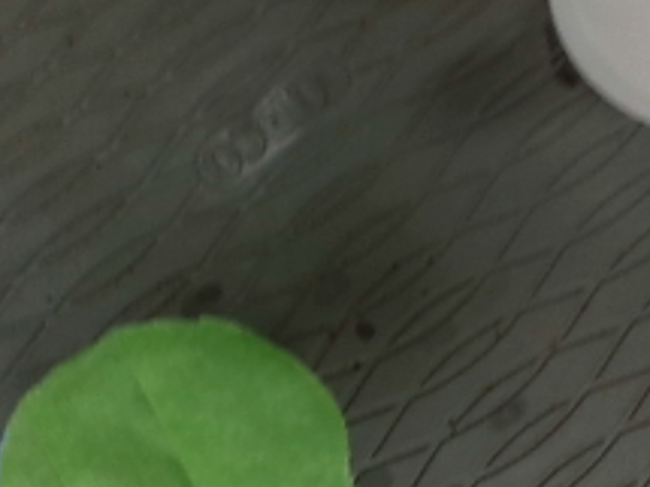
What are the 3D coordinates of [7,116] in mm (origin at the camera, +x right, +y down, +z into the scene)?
(-61, -25, 178)

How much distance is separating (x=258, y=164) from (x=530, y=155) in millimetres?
54

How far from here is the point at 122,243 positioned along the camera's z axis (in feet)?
0.58

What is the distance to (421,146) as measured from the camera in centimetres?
18.5

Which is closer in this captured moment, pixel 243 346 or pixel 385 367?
pixel 243 346

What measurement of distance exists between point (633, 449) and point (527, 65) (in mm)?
78

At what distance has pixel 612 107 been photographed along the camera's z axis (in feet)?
0.62

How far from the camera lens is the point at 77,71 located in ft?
0.59

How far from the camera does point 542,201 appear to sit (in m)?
0.19

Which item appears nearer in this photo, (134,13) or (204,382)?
(204,382)

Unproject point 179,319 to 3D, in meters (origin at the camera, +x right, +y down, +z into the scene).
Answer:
(-0.028, 0.015, 0.177)

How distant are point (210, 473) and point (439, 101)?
9.0 cm

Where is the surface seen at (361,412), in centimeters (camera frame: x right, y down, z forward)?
(0.7, 3.3, 17.7)

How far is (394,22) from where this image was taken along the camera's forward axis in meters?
0.19

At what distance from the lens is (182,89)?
0.598 feet

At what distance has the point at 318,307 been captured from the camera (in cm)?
17.9

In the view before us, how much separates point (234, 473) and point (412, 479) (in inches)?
2.06

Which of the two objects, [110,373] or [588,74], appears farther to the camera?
[588,74]

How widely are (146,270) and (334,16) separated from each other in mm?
63

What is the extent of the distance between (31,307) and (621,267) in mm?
115

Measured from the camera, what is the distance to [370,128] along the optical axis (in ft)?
0.61
